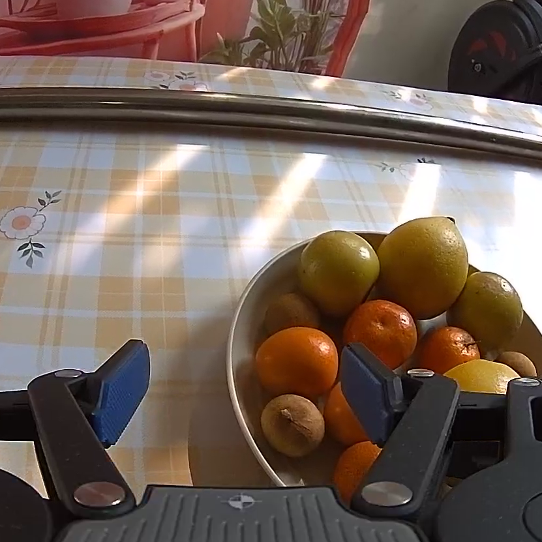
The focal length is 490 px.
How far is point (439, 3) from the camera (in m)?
1.40
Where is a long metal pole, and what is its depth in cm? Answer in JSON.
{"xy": [141, 107], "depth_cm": 38.1}
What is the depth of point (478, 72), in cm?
129.8
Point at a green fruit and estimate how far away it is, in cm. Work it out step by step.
Location: (336, 263)
Endpoints: (310, 298), (365, 240)
Apparent size = sqrt((365 - 310)^2 + (298 - 240)^2) = 80 px
Physical size ≈ 4.3 cm
Depth = focal length * physical size / apparent size = 490 * 4.3 / 80 = 26.3 cm
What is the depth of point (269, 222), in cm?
33.1
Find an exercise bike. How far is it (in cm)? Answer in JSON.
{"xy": [514, 48], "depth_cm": 114.4}
